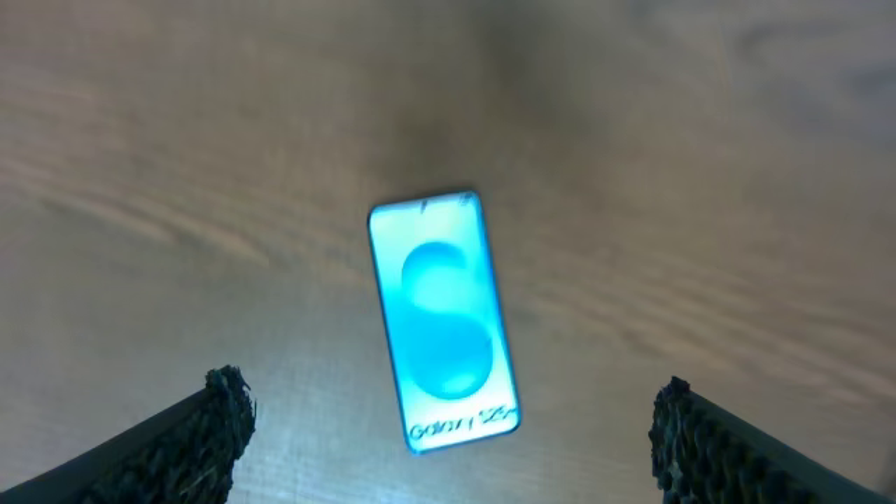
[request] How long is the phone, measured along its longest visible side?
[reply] 158 mm.
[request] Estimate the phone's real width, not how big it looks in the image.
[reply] Around 74 mm, I'd say.
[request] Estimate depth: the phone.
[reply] Around 288 mm.
